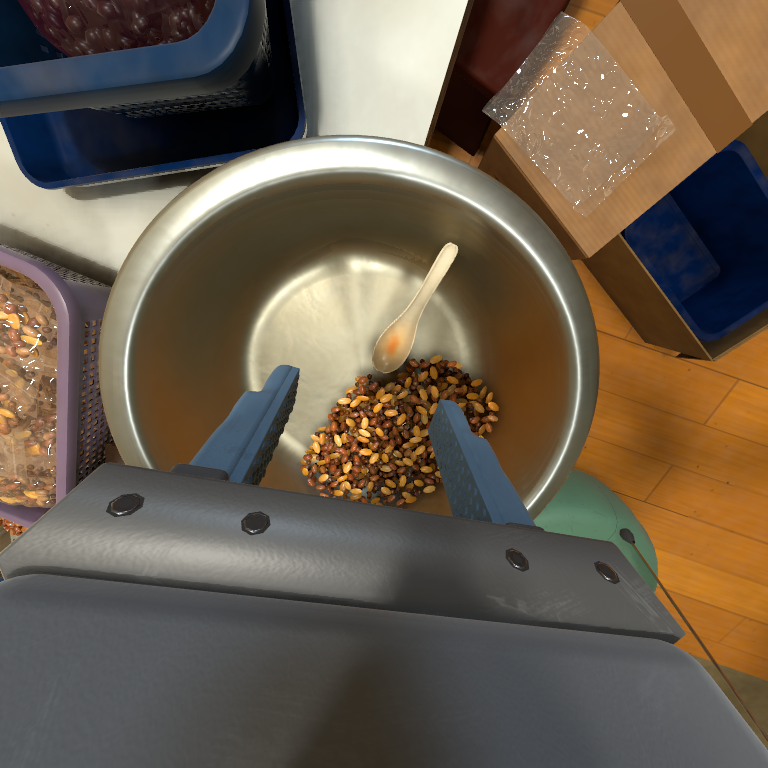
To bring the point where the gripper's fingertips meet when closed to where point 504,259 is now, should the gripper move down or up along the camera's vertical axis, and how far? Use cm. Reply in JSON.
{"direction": "up", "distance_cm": 11.0}

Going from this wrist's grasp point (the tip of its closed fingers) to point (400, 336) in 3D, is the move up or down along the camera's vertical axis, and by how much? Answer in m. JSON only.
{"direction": "up", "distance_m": 0.064}

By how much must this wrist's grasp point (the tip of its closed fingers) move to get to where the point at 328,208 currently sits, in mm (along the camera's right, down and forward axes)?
(-37, -150, 99)

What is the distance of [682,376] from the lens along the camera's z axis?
870 millimetres

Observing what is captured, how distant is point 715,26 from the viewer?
41.4cm

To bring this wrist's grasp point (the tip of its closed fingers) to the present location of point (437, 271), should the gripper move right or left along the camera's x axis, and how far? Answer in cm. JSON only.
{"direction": "right", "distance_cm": 5.8}

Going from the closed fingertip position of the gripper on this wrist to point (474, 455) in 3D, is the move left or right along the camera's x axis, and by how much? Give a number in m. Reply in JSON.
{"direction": "right", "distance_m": 0.041}

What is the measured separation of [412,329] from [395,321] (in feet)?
0.076

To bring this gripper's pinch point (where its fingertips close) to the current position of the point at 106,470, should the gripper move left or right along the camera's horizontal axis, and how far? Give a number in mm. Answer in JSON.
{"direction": "left", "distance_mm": 42}

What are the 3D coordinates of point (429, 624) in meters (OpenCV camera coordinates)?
(0.007, 0.036, 0.047)

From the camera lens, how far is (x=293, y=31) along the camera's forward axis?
0.851 feet

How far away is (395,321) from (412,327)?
0.072 ft

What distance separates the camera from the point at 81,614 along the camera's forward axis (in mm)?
37

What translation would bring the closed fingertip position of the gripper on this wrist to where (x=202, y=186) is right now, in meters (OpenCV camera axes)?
(-0.111, -0.137, 0.051)

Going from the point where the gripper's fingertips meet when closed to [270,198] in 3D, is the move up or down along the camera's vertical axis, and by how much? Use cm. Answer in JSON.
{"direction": "up", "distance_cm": 13.7}

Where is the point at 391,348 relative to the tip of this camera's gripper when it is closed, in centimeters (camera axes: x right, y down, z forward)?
(1.7, -5.1, 22.2)

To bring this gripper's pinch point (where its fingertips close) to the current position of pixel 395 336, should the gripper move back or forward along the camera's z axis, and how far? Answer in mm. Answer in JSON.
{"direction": "forward", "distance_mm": 213}

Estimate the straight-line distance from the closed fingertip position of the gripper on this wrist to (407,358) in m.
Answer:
0.242

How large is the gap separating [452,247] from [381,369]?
0.163 m

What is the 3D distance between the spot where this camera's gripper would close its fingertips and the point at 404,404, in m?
0.229
